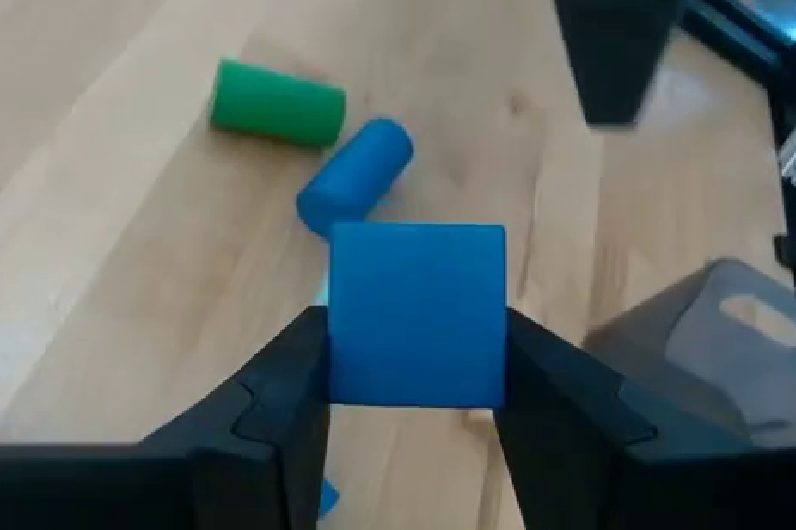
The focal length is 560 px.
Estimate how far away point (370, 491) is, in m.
0.227
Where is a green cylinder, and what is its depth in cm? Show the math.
Pixel: (272, 104)
Edge pixels: (213, 91), (343, 118)
Size in the image = sqrt((343 - 213)^2 + (118 - 91)^2) = 133 px
Physical size ≈ 6.1 cm
Distance = focal length * physical size / size in the image = 560 * 6.1 / 133 = 25.7 cm
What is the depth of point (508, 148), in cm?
34.7
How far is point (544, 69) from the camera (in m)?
0.397
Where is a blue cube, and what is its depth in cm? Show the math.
Pixel: (416, 301)
Edge pixels: (416, 405), (419, 224)
Size in the image = sqrt((419 - 416)^2 + (405 - 224)^2) = 181 px
Physical size ≈ 2.9 cm
Distance = focal length * physical size / size in the image = 560 * 2.9 / 181 = 9.0 cm
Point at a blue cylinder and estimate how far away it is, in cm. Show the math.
Pixel: (344, 190)
Edge pixels: (334, 157), (379, 199)
Size in the image = sqrt((379 - 334)^2 + (199 - 157)^2) = 62 px
Physical size ≈ 2.9 cm
Distance = focal length * physical size / size in the image = 560 * 2.9 / 62 = 26.2 cm
